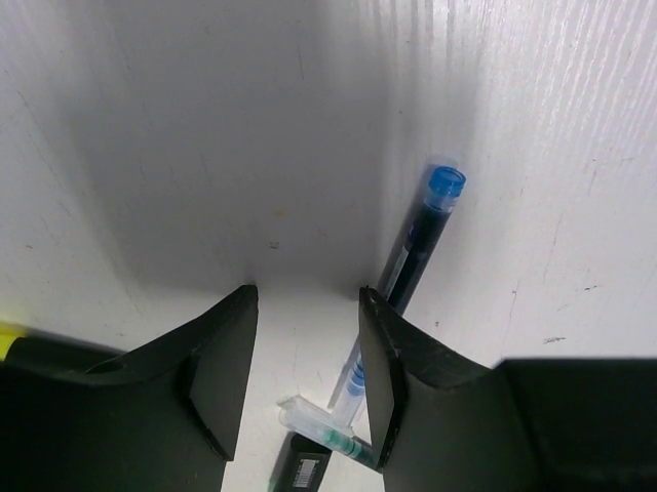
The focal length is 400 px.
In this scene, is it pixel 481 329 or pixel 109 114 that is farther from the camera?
pixel 481 329

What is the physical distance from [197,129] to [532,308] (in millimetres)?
138

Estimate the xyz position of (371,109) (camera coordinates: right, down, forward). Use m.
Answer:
(0.013, -0.038, 0.108)

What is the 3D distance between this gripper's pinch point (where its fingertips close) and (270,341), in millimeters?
34

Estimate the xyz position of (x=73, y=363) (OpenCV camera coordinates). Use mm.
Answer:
(-101, 46, 163)

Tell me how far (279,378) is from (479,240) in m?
0.109

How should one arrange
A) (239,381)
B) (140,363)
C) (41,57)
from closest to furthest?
(140,363), (41,57), (239,381)

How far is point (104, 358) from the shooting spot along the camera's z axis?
0.556ft

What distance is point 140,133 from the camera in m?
0.112

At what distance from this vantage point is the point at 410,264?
5.41 inches

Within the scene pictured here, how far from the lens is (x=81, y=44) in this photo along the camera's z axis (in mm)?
97

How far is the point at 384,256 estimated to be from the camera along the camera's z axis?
0.460 feet

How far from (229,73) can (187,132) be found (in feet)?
0.069

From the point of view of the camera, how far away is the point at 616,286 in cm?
15.0

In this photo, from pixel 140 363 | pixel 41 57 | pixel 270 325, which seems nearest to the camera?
pixel 140 363

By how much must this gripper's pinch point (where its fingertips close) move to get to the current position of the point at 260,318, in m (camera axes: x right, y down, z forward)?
(-0.019, 0.010, 0.011)

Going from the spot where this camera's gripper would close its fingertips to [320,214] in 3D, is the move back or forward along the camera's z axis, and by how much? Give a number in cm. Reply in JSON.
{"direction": "back", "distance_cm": 2.0}

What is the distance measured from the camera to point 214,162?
0.117 meters

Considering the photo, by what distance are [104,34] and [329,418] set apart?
0.188m

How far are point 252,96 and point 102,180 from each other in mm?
54

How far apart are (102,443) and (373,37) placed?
0.322 ft

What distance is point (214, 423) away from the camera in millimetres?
95

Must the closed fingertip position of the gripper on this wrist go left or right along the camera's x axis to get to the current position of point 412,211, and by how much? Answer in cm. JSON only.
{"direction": "right", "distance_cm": 3.4}

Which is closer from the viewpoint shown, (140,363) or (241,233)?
(140,363)

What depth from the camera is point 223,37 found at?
0.097m

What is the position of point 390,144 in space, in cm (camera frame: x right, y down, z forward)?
(2.0, -3.0, 11.4)

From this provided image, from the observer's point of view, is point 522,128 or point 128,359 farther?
point 522,128
